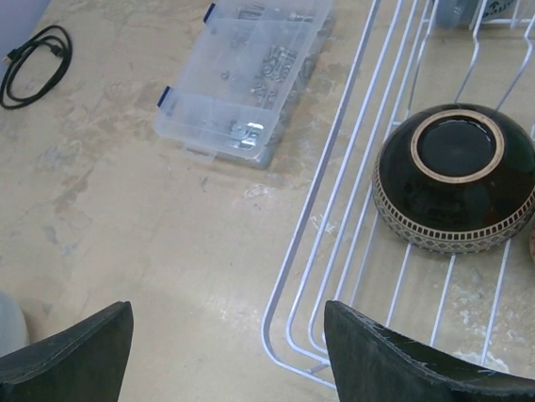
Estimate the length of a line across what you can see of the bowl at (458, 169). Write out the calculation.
Physical span ≈ 10.0 cm
Opposite edges: (457, 104), (457, 252)
Apparent span = 252 − 104 = 148 px
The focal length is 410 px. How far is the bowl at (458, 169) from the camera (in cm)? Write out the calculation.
Depth = focal length × physical span ÷ apparent span = 410 × 10.0 ÷ 148 = 27.7 cm
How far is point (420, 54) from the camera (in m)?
0.385
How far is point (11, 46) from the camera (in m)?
0.718
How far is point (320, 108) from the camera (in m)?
0.417
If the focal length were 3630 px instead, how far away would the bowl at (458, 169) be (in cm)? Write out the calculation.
Depth = focal length × physical span ÷ apparent span = 3630 × 10.0 ÷ 148 = 245.3 cm
